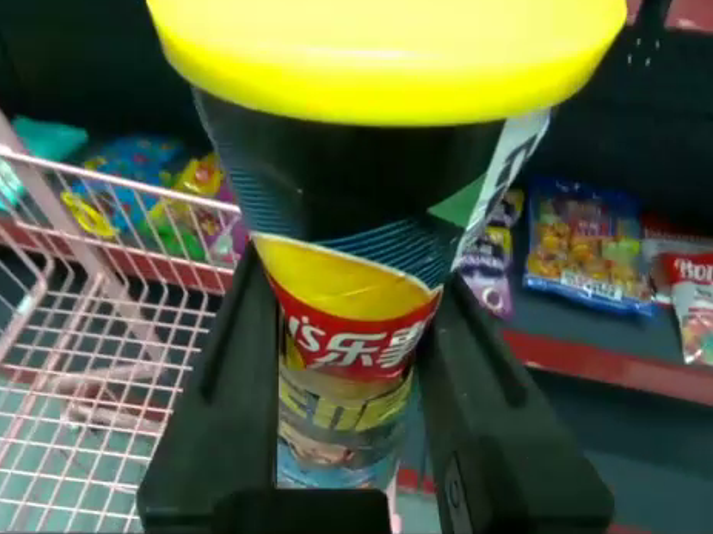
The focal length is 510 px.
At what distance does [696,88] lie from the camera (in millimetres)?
705

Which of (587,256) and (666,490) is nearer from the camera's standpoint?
(587,256)

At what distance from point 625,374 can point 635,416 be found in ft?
1.515

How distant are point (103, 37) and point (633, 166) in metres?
0.839

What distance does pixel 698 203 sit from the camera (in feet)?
2.729

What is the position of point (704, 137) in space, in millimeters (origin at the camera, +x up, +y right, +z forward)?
(181, 483, 754)

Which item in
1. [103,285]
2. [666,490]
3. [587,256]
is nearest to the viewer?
[103,285]

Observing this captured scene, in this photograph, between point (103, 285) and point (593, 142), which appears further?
point (593, 142)

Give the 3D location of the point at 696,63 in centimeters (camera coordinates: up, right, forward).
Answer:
(25.7, 42.7, 68.2)

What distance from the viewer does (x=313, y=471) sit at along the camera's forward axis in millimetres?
136

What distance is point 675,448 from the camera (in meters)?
1.023

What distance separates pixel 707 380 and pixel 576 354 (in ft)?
0.514

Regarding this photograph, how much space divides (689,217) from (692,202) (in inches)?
0.96

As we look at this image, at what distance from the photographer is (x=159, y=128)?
34.12 inches

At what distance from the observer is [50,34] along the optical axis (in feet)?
2.503

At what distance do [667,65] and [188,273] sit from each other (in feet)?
2.230

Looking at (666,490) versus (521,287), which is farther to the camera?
(666,490)

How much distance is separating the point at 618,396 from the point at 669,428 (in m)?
0.105

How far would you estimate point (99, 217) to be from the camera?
2.237 feet

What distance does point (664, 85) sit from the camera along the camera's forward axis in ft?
2.320

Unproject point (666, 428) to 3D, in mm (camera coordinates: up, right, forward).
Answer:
(-319, 605, 1044)

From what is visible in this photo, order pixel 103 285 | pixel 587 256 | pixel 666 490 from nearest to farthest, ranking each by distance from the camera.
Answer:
pixel 103 285 → pixel 587 256 → pixel 666 490

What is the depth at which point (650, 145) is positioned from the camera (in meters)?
0.771
